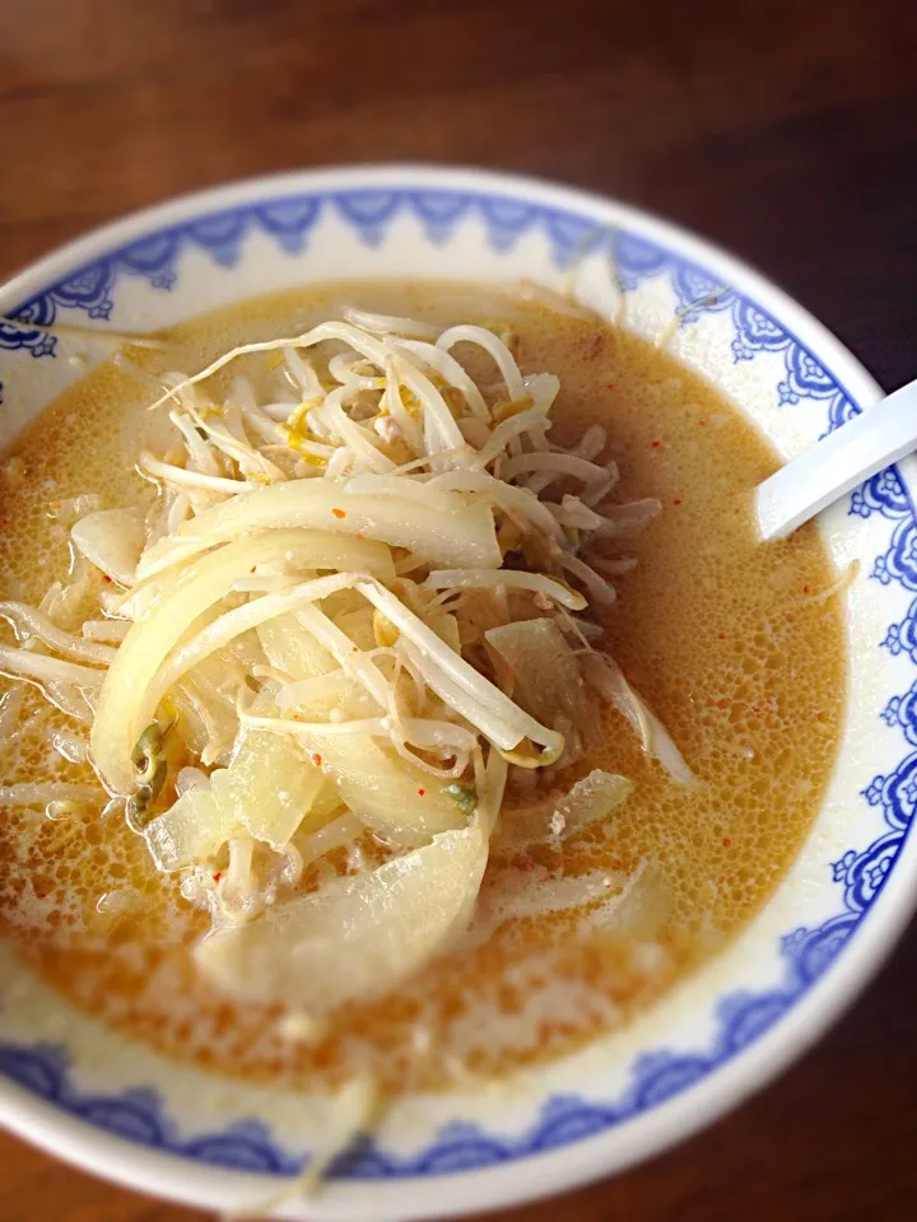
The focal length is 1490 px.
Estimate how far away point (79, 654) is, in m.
0.29
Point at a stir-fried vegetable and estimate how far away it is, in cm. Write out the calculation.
Position in the image: (354, 929)
Opposite edges: (222, 985), (482, 873)
Size in the image = sqrt((482 - 222)^2 + (985 - 873)^2) = 283 px
Real size: about 4.9 cm
Depth = focal length * real size / size in the image = 1490 * 4.9 / 283 = 25.8 cm
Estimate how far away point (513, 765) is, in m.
0.28
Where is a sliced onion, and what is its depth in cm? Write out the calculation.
Position in the image: (336, 518)
Opposite edges: (150, 549), (492, 526)
Size in the image = sqrt((492 - 150)^2 + (549 - 526)^2) = 343 px
Real size: about 6.4 cm
Depth = focal length * real size / size in the image = 1490 * 6.4 / 343 = 27.8 cm
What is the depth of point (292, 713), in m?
0.27
